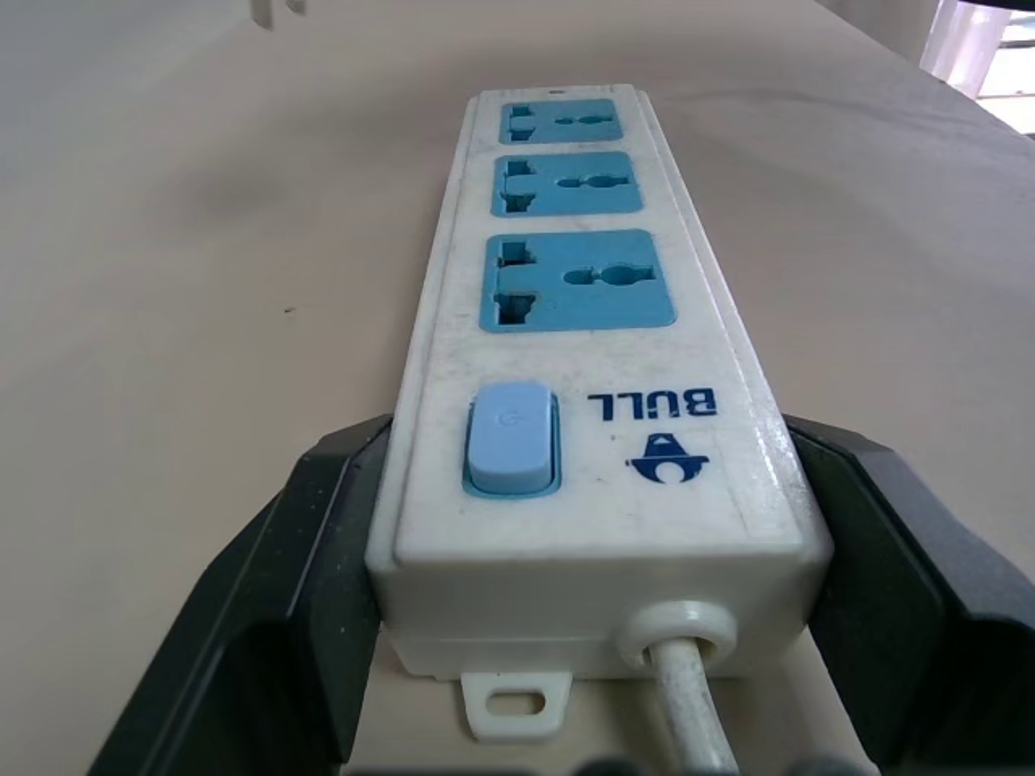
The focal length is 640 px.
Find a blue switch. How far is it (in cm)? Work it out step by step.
Position in the image: (511, 440)
Edges: (468, 439), (555, 439)
Span in pixels = 555 - 468 = 87 px
Real span: about 1.1 cm
Depth = focal length * real span / span in pixels = 640 * 1.1 / 87 = 8.1 cm
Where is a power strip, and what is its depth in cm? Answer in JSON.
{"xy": [594, 500], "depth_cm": 8.0}
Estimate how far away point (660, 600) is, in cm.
7.9
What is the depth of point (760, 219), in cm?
19.5
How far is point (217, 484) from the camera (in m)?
0.13
